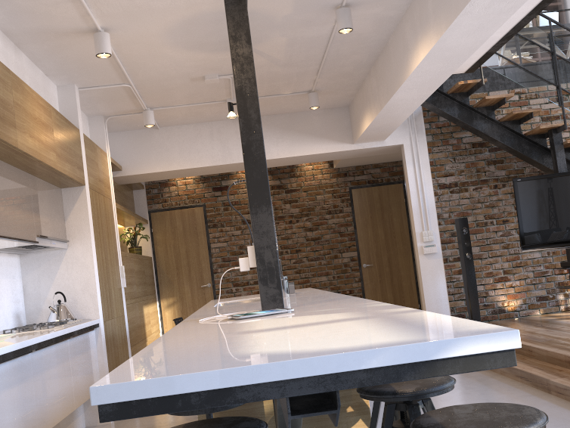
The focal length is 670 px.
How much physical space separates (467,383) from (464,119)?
3.22m

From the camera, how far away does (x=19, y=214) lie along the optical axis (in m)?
4.48

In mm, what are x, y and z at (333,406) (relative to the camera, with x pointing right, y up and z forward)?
(98, -386, 1336)

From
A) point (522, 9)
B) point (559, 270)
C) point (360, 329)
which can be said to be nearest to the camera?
point (360, 329)

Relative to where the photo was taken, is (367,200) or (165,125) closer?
(165,125)

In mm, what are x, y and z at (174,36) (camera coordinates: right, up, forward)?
(-809, 1294, 4929)

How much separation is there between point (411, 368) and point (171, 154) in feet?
21.8

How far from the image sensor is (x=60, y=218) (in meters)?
5.48

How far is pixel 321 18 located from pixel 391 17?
56cm

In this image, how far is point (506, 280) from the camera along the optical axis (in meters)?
7.73

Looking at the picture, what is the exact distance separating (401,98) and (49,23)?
9.60 feet

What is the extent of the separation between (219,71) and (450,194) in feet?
10.8

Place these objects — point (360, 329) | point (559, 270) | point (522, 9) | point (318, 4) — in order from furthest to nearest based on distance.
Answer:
1. point (559, 270)
2. point (522, 9)
3. point (318, 4)
4. point (360, 329)

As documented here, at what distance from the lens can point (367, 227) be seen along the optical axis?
9.47 meters

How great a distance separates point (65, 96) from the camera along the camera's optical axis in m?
5.72

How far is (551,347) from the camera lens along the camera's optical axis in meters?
5.34

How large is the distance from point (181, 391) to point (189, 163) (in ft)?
21.5

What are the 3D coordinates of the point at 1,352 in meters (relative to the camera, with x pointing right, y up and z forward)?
(-1.41, -0.69, 3.33)

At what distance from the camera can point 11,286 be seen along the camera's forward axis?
5.30 m

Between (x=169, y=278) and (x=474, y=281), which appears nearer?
(x=474, y=281)

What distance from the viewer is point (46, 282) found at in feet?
18.3

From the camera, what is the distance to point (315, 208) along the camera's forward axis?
946cm
